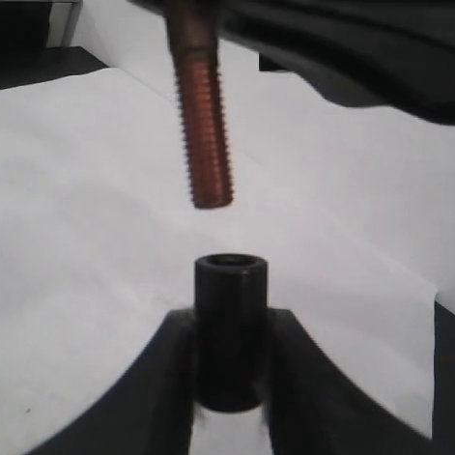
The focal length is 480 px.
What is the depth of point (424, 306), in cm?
63.8
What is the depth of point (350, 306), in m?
0.563
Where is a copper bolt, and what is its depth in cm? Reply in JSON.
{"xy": [203, 126], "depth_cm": 10.0}
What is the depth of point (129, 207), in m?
0.506
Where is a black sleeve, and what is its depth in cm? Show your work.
Location: (230, 324)
Endpoints: (230, 253), (232, 412)
Apparent size = √((232 - 230)² + (412 - 253)²) = 159 px
True size ≈ 3.7 cm
Distance from the camera = focal length × true size / apparent size = 480 × 3.7 / 159 = 11.2 cm
